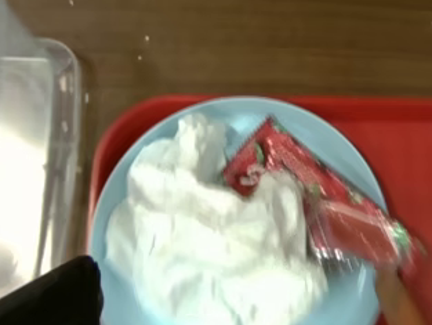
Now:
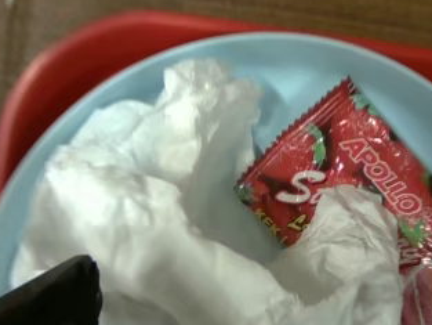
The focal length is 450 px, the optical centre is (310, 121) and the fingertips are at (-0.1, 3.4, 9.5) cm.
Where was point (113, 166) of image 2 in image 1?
[160, 165]
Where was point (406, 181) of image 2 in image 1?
[306, 165]
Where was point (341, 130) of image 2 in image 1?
[270, 144]
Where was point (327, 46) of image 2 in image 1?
[257, 101]
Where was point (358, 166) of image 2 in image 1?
[280, 161]
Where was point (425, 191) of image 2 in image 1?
[313, 165]
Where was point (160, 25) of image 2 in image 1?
[170, 101]
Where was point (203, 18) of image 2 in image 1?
[192, 95]
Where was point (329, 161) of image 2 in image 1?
[265, 160]
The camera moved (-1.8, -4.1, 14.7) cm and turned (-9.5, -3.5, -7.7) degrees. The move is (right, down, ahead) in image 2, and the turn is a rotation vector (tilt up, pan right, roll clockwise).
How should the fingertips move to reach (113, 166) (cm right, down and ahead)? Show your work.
Match in image 1: (160, 165)
Lens distortion: small
Without the rotation = (160, 165) rotated by (9.5, 3.5, 7.7) degrees = (190, 72)
Shift in y = 72 - 166 = -94 px
Pixels from centre = 72 - 121 = -49 px
Depth = (focal length * move down - pixels from centre * move ahead) / shift = (450 * (-4.1) - (-49) * 14.7) / (-94) = (-1845 - (-720.3)) / (-94) = -1124.7 / (-94) = 12.0 cm
Right of the camera = (x - centre x) * depth / focal length = (113 - 310) * 12.0 / 450 = -5.3 cm
Down from the camera = (y - centre y) * depth / focal length = (166 - 121) * 12.0 / 450 = 1.2 cm
From the fingertips = (right, down, depth) - fingertips = (-5.3, 1.2, 12.0) - (-0.1, 3.4, 9.5) = (-5.2, -2.2, 2.5) cm
Between the fingers? no
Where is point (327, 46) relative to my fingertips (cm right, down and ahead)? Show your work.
Match in image 1: (257, 101)
Lens distortion: small
Without the rotation = (257, 101) rotated by (9.5, 3.5, 7.7) degrees = (292, 20)
Shift in x = 292 - 327 = -35 px
Pixels from centre = 292 - 310 = -18 px
Depth = (focal length * move right - pixels from centre * move ahead) / shift = (450 * (-1.8) - (-18) * 14.7) / (-35) = (-810 - (-264.6)) / (-35) = -545.4 / (-35) = 15.6 cm
Right of the camera = (x - centre x) * depth / focal length = (327 - 310) * 15.6 / 450 = 0.6 cm
Down from the camera = (y - centre y) * depth / focal length = (46 - 121) * 15.6 / 450 = -2.6 cm
From the fingertips = (right, down, depth) - fingertips = (0.6, -2.6, 15.6) - (-0.1, 3.4, 9.5) = (0.7, -6.0, 6.1) cm
Between the fingers? no
